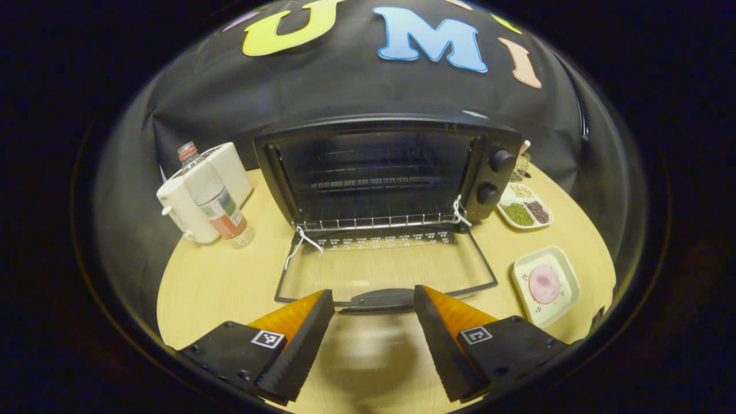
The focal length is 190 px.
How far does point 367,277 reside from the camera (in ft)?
0.770

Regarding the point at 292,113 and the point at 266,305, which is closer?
the point at 266,305

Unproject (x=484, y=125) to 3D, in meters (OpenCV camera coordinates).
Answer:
(0.133, -0.110, 0.158)

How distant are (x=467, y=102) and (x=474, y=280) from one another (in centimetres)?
53.6

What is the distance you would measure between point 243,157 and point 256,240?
0.387 m

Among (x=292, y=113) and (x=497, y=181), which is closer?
(x=497, y=181)

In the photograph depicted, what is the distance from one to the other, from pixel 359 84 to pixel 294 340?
550 mm

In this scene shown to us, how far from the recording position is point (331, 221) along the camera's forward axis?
26.4 cm

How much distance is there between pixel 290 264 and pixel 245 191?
316 millimetres

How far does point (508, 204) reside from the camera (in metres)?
0.300

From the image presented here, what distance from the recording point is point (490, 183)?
0.217 m

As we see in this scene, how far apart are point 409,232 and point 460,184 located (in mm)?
114

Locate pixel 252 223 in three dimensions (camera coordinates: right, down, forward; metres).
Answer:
(-0.252, 0.035, 0.345)

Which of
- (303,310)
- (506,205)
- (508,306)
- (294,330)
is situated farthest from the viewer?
(506,205)

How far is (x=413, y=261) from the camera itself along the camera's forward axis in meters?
0.247

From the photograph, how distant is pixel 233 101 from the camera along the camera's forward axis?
1.124 ft

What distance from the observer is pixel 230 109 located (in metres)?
0.358

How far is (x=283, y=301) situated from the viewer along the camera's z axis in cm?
17.8

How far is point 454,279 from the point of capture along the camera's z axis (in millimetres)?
216

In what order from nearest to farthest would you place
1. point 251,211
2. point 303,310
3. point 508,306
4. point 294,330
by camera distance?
1. point 294,330
2. point 303,310
3. point 508,306
4. point 251,211

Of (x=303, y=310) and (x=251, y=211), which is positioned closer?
(x=303, y=310)

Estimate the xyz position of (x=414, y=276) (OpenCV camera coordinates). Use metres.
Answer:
(0.063, 0.103, 0.229)

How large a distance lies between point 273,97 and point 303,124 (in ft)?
1.259
